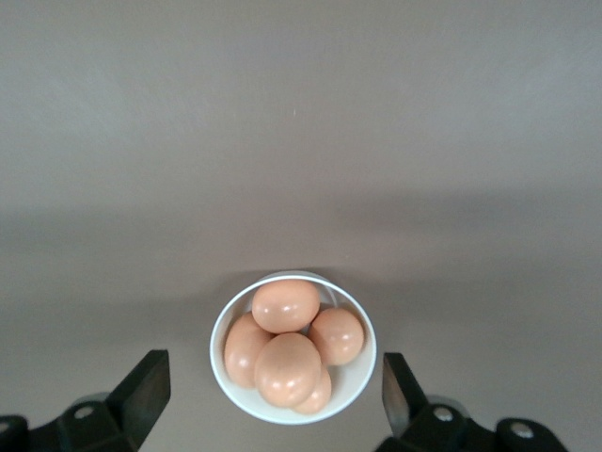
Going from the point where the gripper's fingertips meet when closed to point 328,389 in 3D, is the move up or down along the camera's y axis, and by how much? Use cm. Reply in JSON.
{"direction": "down", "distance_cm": 6.7}

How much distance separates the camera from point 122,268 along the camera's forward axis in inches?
11.56

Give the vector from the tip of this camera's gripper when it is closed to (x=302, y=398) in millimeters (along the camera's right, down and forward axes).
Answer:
(10, 65, 100)

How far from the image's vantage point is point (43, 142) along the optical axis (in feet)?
0.881

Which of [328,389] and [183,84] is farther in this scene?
[328,389]

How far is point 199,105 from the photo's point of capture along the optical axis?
0.266m

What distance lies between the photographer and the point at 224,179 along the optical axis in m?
0.279

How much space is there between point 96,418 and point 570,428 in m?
0.416

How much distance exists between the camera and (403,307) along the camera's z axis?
1.012 ft

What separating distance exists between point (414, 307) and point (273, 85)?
0.212 metres

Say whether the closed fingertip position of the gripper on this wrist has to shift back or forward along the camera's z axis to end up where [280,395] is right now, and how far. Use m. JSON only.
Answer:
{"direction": "forward", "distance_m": 0.092}

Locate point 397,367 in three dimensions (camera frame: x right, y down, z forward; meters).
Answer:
(0.034, 0.051, 0.132)

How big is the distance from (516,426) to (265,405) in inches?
9.36

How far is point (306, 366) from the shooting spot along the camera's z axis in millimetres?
261

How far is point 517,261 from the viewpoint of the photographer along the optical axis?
0.301m

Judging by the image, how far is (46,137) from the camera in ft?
0.879

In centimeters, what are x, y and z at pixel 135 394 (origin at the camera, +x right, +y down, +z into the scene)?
(-5.5, 5.5, 11.9)

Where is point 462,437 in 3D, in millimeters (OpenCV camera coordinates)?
(42, 56, 96)

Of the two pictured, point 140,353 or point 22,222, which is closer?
point 22,222

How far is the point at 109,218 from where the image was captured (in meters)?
0.284

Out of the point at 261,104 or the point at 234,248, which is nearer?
the point at 261,104

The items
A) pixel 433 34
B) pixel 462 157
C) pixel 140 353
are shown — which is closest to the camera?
pixel 433 34

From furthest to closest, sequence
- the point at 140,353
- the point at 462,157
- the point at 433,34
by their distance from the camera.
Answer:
the point at 140,353 → the point at 462,157 → the point at 433,34

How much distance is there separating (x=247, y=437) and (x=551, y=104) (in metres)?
0.380

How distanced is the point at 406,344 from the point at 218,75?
0.265 meters

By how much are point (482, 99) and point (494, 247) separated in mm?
118

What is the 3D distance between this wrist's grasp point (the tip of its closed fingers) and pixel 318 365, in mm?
114
